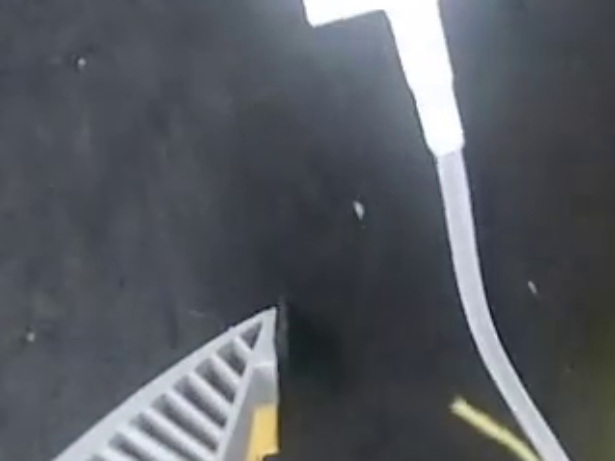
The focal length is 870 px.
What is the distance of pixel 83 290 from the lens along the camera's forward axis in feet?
0.42

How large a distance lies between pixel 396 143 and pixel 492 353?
0.115 feet

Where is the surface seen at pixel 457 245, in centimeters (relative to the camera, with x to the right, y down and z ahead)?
(2.2, 0.2, 12.6)

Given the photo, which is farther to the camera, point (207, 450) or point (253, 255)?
point (253, 255)

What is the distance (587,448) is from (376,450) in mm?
32

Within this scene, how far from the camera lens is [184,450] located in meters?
0.10

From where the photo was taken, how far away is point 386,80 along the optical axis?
0.394 feet

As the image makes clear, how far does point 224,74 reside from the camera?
0.12m

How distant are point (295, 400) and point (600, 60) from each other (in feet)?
0.22

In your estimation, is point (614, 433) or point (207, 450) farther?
point (614, 433)

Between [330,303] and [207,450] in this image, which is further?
[330,303]

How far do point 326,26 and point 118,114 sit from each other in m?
0.03

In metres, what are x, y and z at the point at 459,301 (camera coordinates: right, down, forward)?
(0.022, 0.011, 0.128)

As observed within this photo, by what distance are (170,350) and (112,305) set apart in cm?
1.0

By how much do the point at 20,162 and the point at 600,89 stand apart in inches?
3.19

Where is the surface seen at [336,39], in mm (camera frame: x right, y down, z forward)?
(4, -26, 119)

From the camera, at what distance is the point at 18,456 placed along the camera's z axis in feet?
0.44

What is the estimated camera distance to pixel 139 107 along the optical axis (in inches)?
4.81

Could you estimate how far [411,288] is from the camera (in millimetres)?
127

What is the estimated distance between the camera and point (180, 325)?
0.424 feet

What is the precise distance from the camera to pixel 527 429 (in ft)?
0.43
